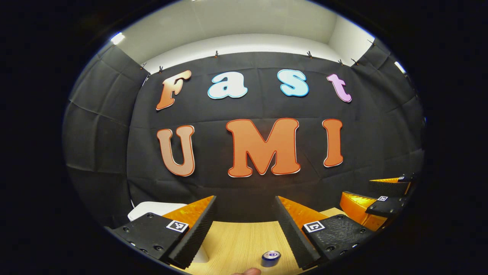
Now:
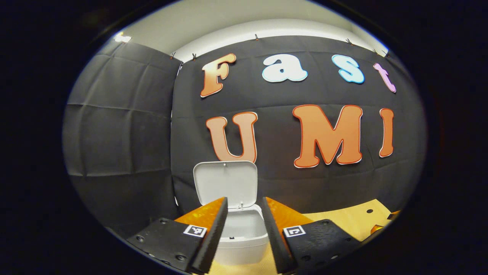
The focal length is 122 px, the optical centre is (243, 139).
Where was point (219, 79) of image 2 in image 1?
[173, 94]
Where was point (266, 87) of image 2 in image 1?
[209, 103]
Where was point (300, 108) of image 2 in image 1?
[233, 123]
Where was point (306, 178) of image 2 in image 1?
[242, 187]
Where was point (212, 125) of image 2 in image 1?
[161, 136]
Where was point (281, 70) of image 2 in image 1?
[225, 87]
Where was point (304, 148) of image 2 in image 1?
[236, 159]
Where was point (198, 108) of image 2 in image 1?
[152, 120]
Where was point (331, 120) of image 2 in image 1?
[263, 133]
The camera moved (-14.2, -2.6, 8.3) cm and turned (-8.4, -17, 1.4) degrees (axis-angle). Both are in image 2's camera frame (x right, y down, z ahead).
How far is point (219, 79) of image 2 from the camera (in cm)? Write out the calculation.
In image 1: (173, 94)
Lens distortion: too large to triangulate
Estimated depth ≈ 74.1 cm
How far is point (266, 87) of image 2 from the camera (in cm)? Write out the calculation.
In image 1: (209, 103)
Lens distortion: too large to triangulate
Estimated depth ≈ 60.9 cm
